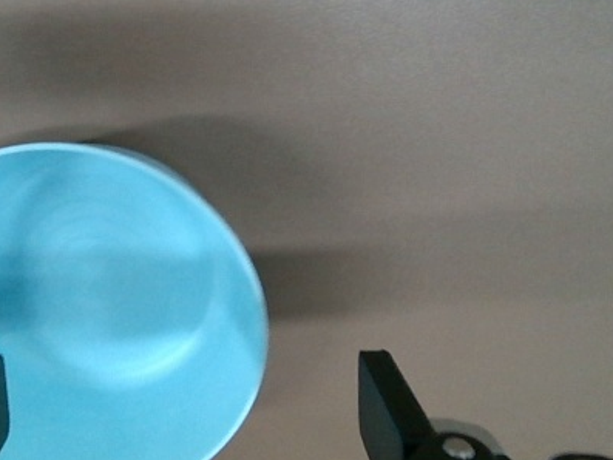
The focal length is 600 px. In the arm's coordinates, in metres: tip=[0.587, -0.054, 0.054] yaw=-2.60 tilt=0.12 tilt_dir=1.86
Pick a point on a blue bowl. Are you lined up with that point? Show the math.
Blue bowl: pixel (65, 317)
Where the gripper would land: (195, 282)
Gap right in the picture ≈ -0.048 m
Gap up in the picture ≈ -0.014 m
Picture right, in the arm's axes = (cos(yaw), sin(yaw)) = (cos(-2.60), sin(-2.60)) = (-0.857, -0.516)
Picture up, in the arm's axes = (-sin(yaw), cos(yaw)) = (0.516, -0.857)
Move = gap right × picture right + gap up × picture up = -0.048 × (-0.857, -0.516) + (-0.014) × (0.516, -0.857) = (0.034, 0.037) m
Target = tip + move = (0.587, -0.054) + (0.034, 0.037) = (0.621, -0.017) m
Length of the move = √(0.034² + 0.037²) = 0.050 m
Lined up (within 0.02 m)? 0.050 ≥ 0.02, so no
